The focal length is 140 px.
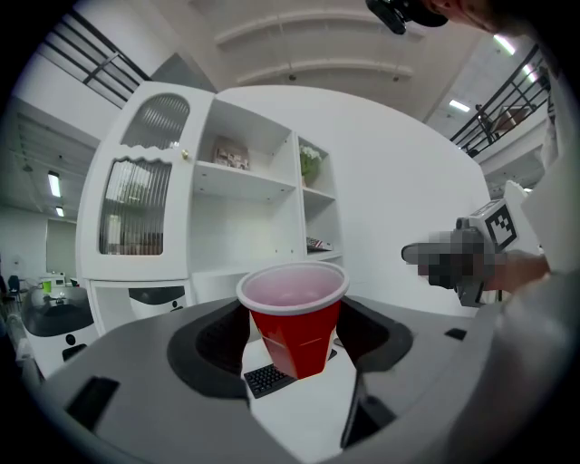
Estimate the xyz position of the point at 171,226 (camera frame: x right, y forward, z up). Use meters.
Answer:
(-0.291, 0.273, 0.011)

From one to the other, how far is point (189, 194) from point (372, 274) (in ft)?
3.17

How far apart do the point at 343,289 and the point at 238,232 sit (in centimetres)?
62.1

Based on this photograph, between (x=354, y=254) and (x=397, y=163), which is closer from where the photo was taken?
(x=397, y=163)

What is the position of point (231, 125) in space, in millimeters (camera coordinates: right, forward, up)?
(-273, 512, 486)

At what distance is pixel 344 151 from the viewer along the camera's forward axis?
0.83 m

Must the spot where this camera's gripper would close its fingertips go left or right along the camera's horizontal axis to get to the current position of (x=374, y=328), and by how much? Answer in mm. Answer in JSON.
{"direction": "right", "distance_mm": 41}

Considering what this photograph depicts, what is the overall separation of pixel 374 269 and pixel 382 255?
4.10 inches

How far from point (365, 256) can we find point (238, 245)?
74.1 cm

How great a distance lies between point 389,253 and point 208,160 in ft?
3.46

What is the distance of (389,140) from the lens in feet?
2.04

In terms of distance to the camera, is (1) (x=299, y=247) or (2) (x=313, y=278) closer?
(2) (x=313, y=278)

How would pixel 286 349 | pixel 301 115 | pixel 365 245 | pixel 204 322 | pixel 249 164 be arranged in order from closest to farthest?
pixel 204 322
pixel 286 349
pixel 249 164
pixel 365 245
pixel 301 115

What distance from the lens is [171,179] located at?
0.909 feet

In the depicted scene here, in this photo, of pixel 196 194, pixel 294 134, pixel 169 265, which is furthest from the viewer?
pixel 294 134

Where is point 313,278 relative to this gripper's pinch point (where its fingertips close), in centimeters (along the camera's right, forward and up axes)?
(1.1, 0.5, 1.1)

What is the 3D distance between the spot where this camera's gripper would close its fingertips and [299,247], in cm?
43.9

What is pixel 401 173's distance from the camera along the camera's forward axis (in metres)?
0.61

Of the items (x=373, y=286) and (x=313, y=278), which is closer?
(x=313, y=278)

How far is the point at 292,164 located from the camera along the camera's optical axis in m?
0.60

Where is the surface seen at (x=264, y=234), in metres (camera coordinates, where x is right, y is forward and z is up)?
(-0.141, 0.714, -0.020)

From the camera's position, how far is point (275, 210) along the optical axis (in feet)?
2.26

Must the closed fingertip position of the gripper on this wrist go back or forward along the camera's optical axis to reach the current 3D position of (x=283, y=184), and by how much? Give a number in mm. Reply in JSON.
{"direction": "forward", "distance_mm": 423}

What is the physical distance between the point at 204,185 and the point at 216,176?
0.09 meters

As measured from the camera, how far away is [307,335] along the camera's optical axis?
0.260 feet

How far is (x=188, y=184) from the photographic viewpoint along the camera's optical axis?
30.3 centimetres

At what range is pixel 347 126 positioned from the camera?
0.79m
